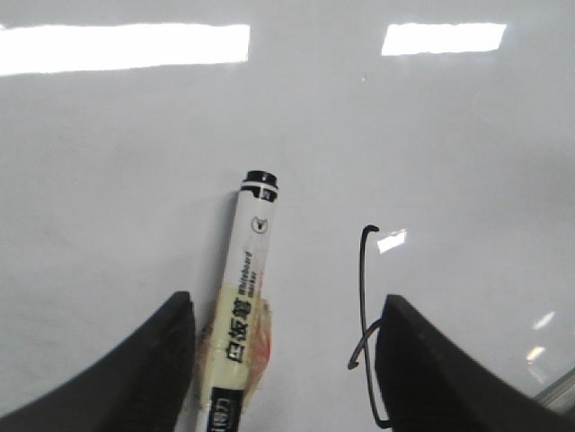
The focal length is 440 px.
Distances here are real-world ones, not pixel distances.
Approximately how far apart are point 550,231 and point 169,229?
0.243 meters

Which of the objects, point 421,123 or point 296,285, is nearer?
point 296,285

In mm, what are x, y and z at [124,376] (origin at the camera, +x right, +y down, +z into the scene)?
(-27, 29, 74)

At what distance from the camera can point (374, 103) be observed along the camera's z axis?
0.735 feet

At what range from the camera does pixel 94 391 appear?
69 millimetres

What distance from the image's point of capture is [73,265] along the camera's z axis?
0.155 metres

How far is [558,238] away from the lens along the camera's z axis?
0.291m

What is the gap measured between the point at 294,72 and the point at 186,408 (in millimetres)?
147

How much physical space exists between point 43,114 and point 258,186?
79mm

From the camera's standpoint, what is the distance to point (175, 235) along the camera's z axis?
172 mm

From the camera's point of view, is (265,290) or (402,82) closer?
(265,290)

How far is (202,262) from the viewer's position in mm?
177

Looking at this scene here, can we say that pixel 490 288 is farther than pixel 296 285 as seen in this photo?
Yes

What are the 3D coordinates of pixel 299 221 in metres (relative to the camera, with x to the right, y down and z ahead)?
(0.005, 0.011, 0.199)

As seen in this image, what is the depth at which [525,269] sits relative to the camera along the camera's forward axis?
10.73 inches

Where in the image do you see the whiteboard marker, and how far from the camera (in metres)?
[244, 305], 0.162 metres

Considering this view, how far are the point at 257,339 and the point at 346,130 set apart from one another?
105 mm

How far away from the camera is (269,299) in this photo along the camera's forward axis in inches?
7.46
